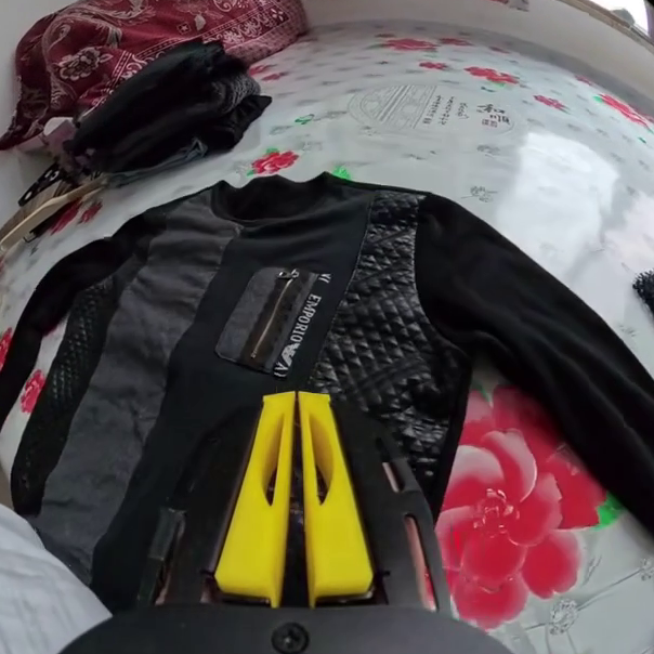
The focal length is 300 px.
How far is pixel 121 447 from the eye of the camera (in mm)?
277

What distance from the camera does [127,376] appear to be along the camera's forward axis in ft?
1.061

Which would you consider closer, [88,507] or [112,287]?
[88,507]

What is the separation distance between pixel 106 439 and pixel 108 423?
0.020 metres

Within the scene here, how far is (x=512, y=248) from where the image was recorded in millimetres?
328

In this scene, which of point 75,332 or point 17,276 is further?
point 17,276

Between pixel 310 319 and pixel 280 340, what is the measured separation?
1.44 inches

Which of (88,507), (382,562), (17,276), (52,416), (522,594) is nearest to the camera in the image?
(382,562)

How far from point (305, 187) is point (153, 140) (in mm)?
407

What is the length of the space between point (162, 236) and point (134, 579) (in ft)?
1.522

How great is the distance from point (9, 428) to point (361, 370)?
63.1 centimetres

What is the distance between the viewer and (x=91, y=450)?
279mm

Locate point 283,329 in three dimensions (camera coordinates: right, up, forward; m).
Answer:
(-0.045, -0.002, 0.313)

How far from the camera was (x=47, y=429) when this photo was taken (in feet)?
0.986

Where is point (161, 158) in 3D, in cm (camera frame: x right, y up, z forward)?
(-34.6, 40.3, 58.9)

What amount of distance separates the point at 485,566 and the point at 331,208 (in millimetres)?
421

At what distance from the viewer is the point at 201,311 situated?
34.1 centimetres

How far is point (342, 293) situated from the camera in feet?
1.070

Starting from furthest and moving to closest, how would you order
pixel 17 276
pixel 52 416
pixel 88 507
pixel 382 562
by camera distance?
pixel 17 276
pixel 52 416
pixel 88 507
pixel 382 562

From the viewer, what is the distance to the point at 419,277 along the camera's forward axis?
1.046 ft

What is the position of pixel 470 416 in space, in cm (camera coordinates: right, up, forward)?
(13.0, -7.2, 25.1)

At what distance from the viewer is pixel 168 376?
0.308m

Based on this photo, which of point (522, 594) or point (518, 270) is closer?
point (522, 594)
